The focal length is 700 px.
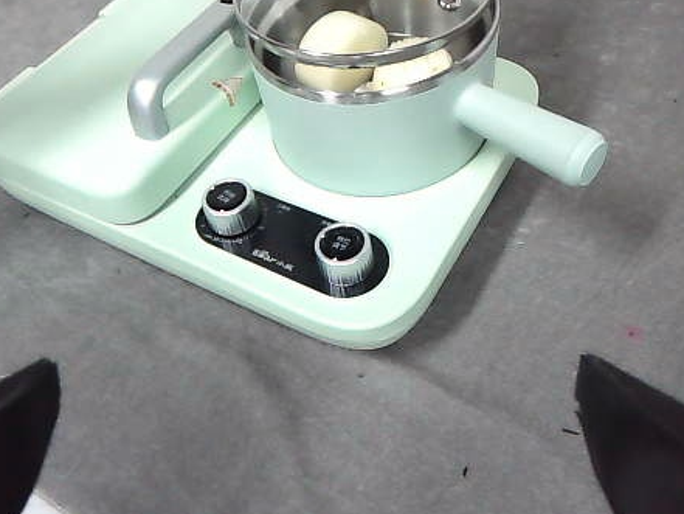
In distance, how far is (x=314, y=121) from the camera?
1.339ft

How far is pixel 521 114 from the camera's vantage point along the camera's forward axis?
38.7 cm

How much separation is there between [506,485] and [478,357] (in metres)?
0.076

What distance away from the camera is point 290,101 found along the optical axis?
0.405m

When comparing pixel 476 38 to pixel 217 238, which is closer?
pixel 476 38

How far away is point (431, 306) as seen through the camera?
458 mm

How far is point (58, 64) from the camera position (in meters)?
0.527

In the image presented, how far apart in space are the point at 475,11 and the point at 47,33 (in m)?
0.509

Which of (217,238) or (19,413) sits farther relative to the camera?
(217,238)

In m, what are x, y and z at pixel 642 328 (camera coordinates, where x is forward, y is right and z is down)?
(0.433, 0.180, 0.042)

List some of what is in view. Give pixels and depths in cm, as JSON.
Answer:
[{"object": "smooth bun", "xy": [338, 38], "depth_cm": 42.0}]

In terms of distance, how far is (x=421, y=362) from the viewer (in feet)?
1.427

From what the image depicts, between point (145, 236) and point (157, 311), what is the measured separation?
59 millimetres

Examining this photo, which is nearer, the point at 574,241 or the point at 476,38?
the point at 476,38

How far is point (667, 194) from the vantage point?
19.37 inches

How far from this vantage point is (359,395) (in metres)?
0.426

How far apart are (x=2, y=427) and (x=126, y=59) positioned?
0.462 metres

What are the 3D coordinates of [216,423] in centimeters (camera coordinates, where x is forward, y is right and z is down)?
(42.6, -7.6, 10.0)
